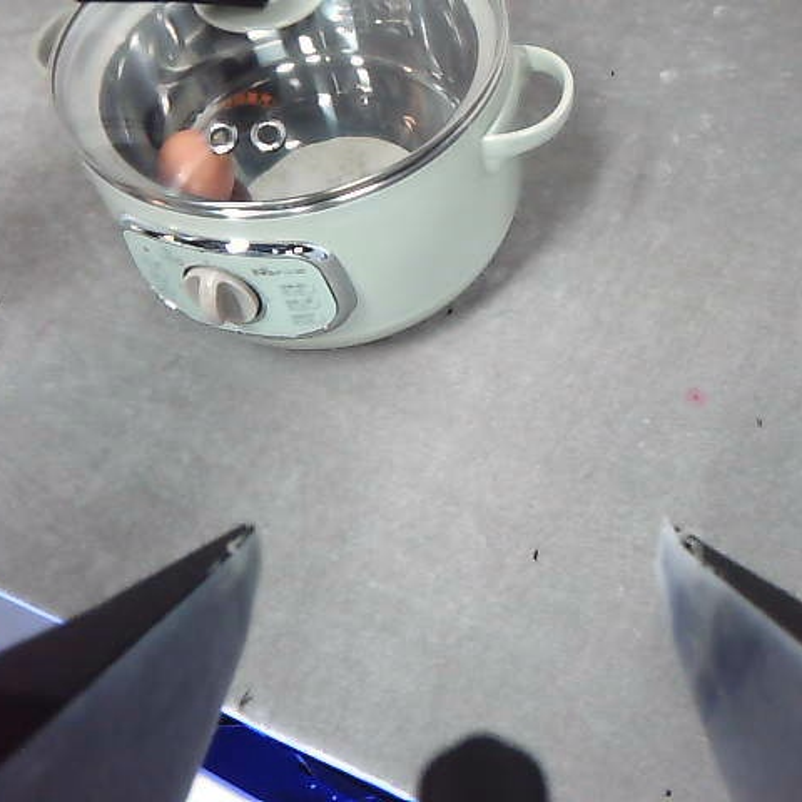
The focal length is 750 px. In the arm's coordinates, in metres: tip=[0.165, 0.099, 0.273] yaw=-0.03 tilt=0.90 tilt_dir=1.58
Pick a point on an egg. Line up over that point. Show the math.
Egg: at (194, 162)
Going straight down, the gripper lands at: (493, 728)
Gap right in the picture ~ -0.165 m
Gap up in the picture ~ 0.284 m
Picture right, in the arm's axes = (cos(yaw), sin(yaw)) = (cos(-0.03), sin(-0.03)) = (1.000, -0.030)
Picture up, in the arm's axes = (-sin(yaw), cos(yaw)) = (0.030, 1.000)
Move = gap right * picture right + gap up * picture up = -0.165 * (1.000, -0.030) + 0.284 * (0.030, 1.000) = (-0.156, 0.289) m
New position = tip + move = (0.165, 0.099) + (-0.156, 0.289) = (0.009, 0.388) m
Distance to move = sqrt((-0.156)**2 + 0.289**2) = 0.328 m
Lined up to begin with (within 0.02 m)? 0.328 >= 0.02, so no
